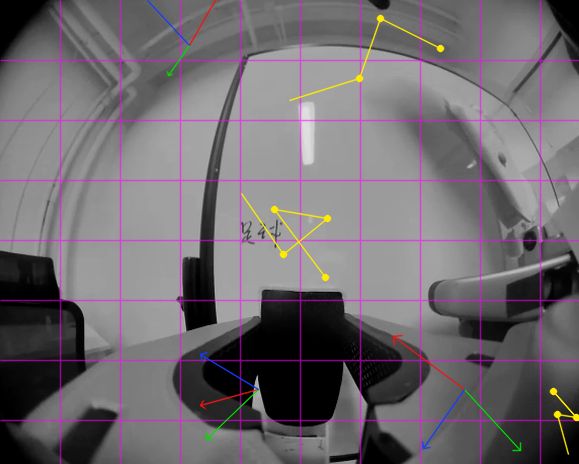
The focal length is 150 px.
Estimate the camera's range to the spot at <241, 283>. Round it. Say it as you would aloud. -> fifteen centimetres
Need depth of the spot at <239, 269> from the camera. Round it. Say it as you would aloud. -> sixteen centimetres
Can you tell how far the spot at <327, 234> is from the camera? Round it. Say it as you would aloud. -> fifteen centimetres
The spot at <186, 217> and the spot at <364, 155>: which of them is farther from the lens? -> the spot at <186, 217>
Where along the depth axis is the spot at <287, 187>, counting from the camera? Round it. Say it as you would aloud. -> seventeen centimetres
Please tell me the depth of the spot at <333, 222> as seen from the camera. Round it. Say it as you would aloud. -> sixteen centimetres
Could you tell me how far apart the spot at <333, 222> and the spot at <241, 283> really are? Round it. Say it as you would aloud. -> twelve centimetres
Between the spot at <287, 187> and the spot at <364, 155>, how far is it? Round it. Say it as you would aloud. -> eleven centimetres
